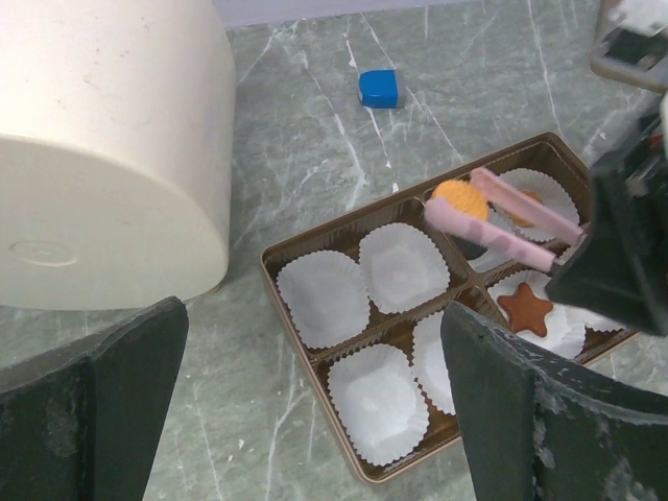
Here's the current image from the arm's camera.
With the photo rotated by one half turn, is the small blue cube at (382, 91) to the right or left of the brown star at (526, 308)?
right
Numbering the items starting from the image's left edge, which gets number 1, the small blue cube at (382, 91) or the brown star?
the small blue cube
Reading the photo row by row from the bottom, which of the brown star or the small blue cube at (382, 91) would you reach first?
the brown star
